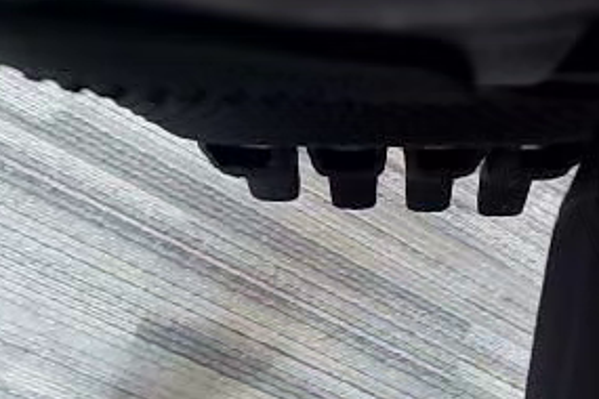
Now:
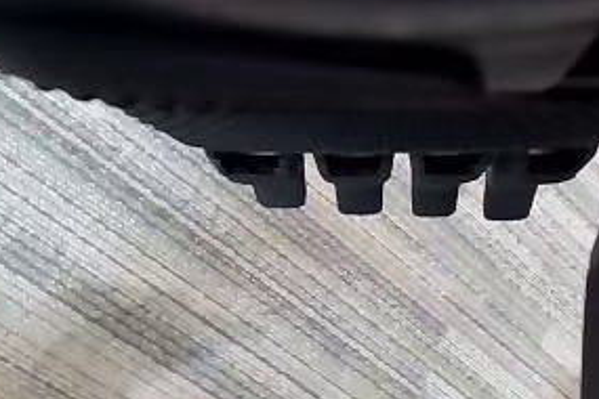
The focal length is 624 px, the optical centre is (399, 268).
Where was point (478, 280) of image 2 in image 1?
[492, 280]
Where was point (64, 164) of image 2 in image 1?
[166, 260]
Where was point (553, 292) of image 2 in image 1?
hidden
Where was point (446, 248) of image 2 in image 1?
[459, 262]
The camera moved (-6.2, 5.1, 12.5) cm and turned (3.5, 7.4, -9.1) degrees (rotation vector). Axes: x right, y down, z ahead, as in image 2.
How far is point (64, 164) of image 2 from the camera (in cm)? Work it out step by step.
In image 1: (166, 260)
Lens distortion: small
Corrected for the turn = (166, 260) rotated by (-3.5, -7.4, 9.1) degrees = (71, 253)
Parallax in y = 253 − 164 = 89 px
Pixels from centre = 253 − 268 = -15 px
Depth = (focal length × move down − pixels from centre × move ahead) / parallax = (624 × 5.1 − (-15) × 12.5) / 89 = (3182.4 − (-187.5)) / 89 = 3369.9 / 89 = 37.9 cm
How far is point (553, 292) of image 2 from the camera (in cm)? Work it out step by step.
In image 1: hidden, so can't triangulate
Depth ≈ 56.4 cm
